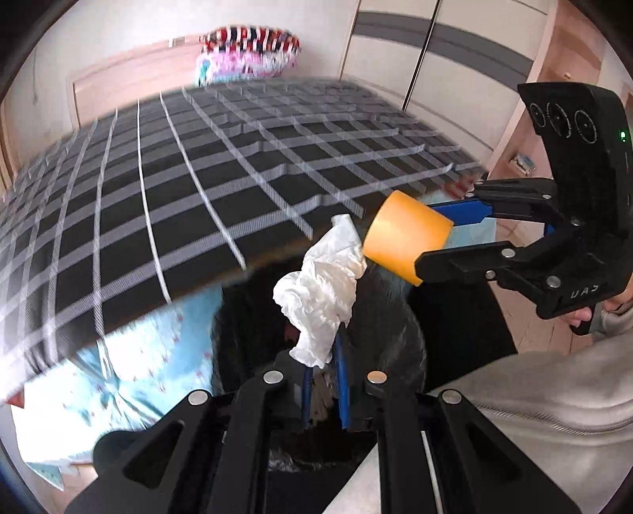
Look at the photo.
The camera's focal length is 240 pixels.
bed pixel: [198, 189]
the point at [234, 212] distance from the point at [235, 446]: 15 centimeters
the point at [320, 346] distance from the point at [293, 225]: 9 centimeters
